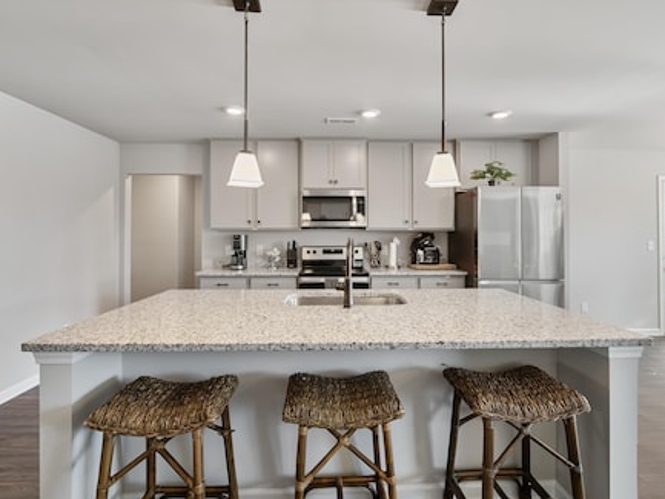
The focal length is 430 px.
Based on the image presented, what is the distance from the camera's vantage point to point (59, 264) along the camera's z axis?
3913 millimetres

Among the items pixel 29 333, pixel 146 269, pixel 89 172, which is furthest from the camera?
pixel 146 269

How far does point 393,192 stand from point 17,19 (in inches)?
136

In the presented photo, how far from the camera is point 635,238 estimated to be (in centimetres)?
503

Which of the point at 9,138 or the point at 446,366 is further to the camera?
the point at 9,138

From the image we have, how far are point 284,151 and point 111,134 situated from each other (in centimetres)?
179

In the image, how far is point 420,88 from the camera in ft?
9.77

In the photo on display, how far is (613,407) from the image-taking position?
1.65 m

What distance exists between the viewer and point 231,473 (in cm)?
189

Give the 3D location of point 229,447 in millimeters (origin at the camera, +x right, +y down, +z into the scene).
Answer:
(-427, 822, 1849)

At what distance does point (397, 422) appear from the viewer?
80.4 inches

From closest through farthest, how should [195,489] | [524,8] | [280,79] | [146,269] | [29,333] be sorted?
[195,489], [524,8], [280,79], [29,333], [146,269]

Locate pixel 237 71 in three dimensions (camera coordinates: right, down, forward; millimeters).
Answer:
(-610, -1149, 2708)

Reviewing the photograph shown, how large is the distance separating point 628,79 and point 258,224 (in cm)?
350

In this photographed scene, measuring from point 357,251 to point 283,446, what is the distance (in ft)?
9.64

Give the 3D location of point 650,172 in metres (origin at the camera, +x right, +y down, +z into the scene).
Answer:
(3.86, -0.94, 5.05)

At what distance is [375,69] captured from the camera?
266 centimetres

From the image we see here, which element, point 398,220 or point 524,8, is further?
point 398,220

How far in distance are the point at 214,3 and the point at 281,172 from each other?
2781 millimetres

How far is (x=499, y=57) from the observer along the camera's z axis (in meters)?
2.47

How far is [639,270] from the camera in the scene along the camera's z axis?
504cm

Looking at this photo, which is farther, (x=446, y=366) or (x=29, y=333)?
(x=29, y=333)

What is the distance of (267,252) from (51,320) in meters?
2.12
